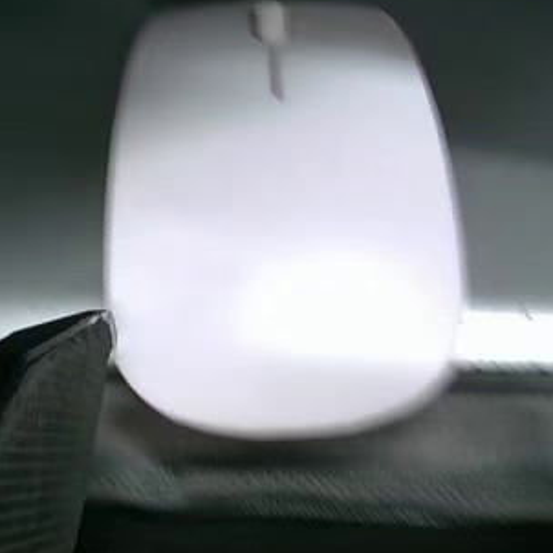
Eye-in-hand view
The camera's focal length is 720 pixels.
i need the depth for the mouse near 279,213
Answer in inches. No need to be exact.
4 inches
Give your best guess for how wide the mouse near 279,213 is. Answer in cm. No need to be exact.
5 centimetres
